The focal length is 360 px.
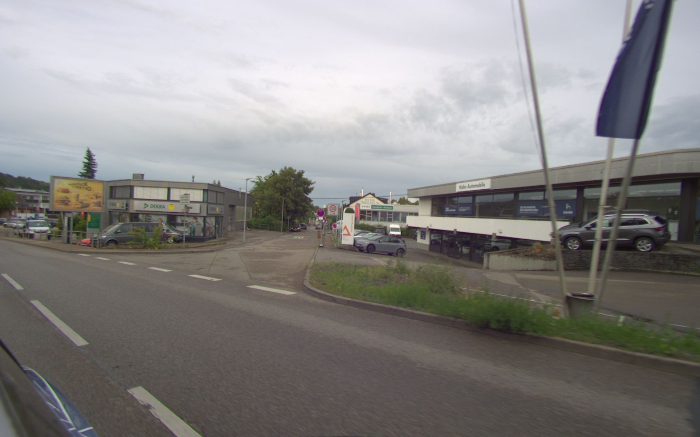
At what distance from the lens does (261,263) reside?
45.7 ft

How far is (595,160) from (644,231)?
18.7ft

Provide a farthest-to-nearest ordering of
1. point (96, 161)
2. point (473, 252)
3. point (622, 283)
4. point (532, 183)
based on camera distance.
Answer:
point (96, 161)
point (473, 252)
point (532, 183)
point (622, 283)

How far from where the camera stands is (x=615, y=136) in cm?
678

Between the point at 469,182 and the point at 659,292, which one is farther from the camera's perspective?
the point at 469,182

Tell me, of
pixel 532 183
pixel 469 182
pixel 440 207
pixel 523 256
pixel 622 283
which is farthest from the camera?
pixel 440 207

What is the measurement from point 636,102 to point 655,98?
0.23m

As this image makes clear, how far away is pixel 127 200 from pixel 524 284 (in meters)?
40.1

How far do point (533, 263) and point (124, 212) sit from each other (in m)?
39.8

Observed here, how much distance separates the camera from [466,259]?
35.2 m

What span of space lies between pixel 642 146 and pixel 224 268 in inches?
435

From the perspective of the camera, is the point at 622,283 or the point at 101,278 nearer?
the point at 101,278

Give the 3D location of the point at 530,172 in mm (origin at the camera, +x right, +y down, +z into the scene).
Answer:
(12560, -2948, 24588)

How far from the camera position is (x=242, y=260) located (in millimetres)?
15806

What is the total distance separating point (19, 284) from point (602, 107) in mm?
12401

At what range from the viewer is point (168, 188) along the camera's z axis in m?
39.3

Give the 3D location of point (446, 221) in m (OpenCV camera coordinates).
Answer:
(10.08, 0.40, 35.85)

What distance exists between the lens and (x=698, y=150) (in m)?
15.4

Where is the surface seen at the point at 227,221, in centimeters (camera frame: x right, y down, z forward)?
(-1548, 62, 4821)

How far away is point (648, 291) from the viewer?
460 inches

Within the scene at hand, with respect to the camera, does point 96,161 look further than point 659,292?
Yes

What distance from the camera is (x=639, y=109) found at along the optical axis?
5490 millimetres

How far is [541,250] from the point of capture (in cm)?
2013
